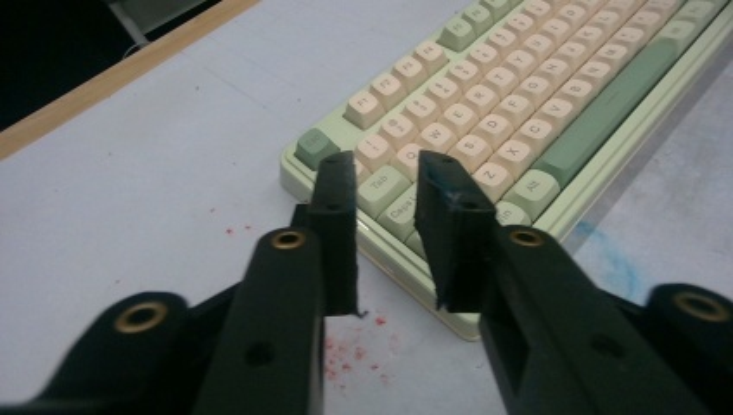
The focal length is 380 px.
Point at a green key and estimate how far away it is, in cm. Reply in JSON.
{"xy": [317, 147], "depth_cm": 20.2}
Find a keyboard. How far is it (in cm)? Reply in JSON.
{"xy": [533, 90], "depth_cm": 20.5}
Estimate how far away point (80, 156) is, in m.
0.30
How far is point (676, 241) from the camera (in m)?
0.17
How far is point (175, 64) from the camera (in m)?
0.36
